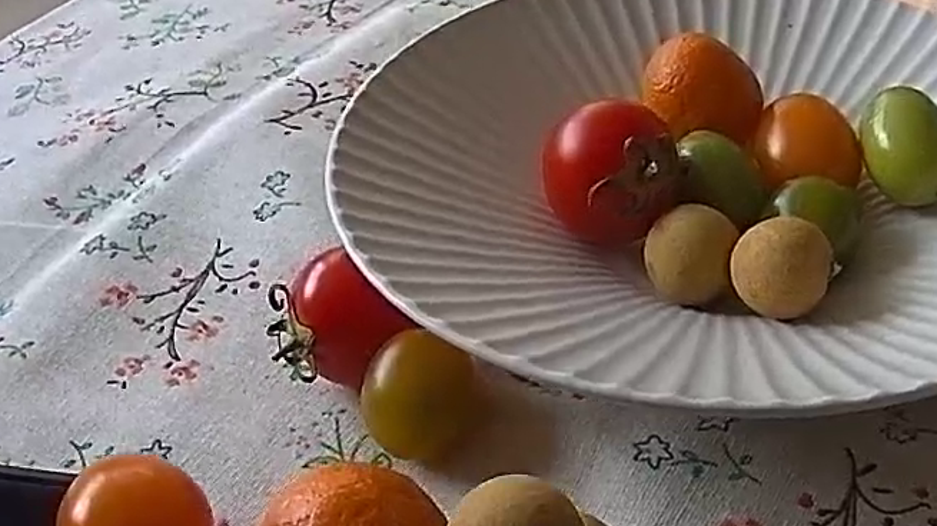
**Would turning the camera left reduce the error in centring the red tomato at column 611, row 159?
[a] yes
[b] no**
[b] no

**If the camera wanted to lean toward the red tomato at column 611, row 159, which way would it lean, right or left?
[a] left
[b] right**
[b] right

